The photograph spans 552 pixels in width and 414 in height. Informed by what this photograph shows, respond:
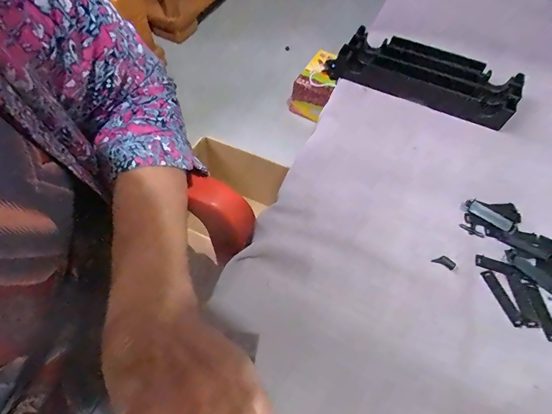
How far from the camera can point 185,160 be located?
0.295 metres

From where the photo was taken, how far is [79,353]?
9.41 inches

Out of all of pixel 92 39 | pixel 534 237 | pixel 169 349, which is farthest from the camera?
pixel 534 237

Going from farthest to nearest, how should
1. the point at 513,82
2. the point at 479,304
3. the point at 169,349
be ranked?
the point at 513,82 > the point at 479,304 > the point at 169,349

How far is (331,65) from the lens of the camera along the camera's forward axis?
106.0 centimetres

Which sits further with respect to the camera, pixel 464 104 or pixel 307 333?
pixel 464 104

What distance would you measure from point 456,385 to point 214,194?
253 mm

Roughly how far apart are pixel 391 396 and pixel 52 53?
31.8 cm

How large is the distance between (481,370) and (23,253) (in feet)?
0.977

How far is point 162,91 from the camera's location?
30.6cm

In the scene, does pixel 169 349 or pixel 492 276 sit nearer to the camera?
pixel 169 349

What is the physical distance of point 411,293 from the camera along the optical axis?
0.868 ft

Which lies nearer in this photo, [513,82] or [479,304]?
[479,304]

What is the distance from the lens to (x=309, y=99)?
1.080 meters

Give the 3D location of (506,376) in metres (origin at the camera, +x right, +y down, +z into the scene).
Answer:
(0.162, 0.119, 0.238)

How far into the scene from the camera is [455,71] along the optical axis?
0.383 m

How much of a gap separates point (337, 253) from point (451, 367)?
0.111 meters

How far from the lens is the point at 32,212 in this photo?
7.29 inches

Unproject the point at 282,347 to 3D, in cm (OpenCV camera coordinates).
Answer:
(0.5, 10.6, 25.6)

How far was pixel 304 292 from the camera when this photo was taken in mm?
265

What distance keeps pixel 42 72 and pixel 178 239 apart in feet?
0.451

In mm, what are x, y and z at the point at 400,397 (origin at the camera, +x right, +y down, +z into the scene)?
(84, 130, 231)

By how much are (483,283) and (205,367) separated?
233mm
